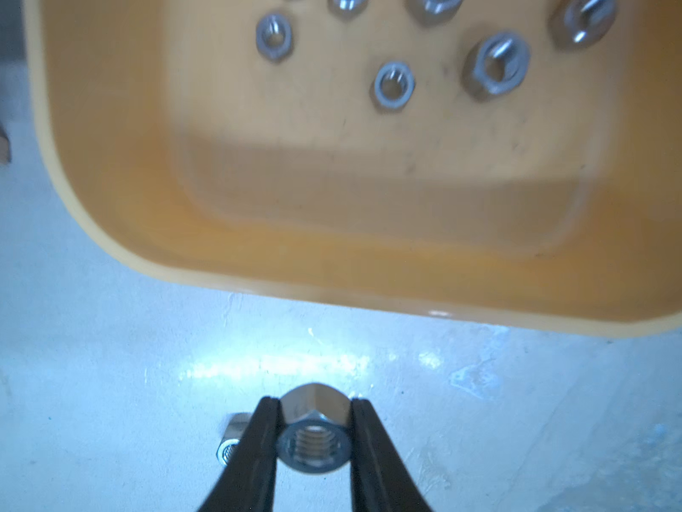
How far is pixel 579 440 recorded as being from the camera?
7.72 inches

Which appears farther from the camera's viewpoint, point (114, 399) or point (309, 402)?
point (114, 399)

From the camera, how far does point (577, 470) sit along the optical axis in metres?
0.200

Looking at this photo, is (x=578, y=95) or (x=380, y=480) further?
(x=578, y=95)

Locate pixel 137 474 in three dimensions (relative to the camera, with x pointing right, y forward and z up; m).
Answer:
(-0.141, 0.187, -0.140)

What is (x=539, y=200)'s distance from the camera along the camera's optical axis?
0.165 meters

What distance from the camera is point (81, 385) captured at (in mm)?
174

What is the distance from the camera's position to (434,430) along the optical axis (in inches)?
7.51

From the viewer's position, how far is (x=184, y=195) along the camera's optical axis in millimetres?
149

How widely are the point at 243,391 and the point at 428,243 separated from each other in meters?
0.141

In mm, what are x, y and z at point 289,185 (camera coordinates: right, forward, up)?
(-29, 156, 36)

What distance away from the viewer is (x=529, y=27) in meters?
0.149

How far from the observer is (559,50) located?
0.152 metres

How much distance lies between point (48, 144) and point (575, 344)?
270mm

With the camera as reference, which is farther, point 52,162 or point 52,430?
point 52,430

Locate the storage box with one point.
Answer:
(221, 266)

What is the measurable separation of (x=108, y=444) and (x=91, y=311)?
88mm

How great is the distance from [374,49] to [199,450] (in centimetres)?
24.8
